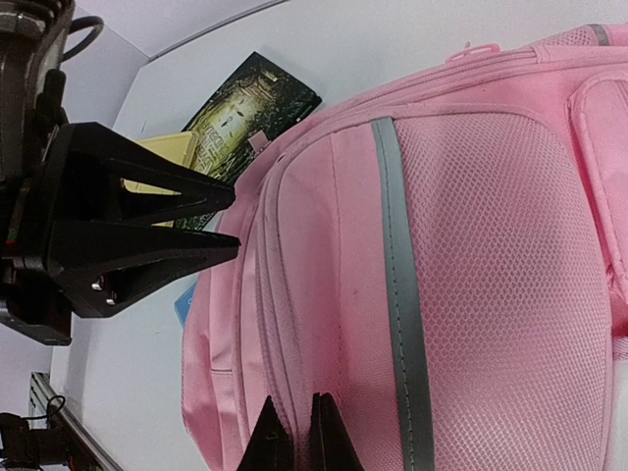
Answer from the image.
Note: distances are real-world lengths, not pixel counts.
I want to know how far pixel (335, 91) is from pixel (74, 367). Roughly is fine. Roughly 0.57 meters
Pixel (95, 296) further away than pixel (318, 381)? Yes
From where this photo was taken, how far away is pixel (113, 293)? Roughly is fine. Roughly 0.14 meters
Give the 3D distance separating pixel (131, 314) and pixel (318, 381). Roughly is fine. Roughly 0.38 meters
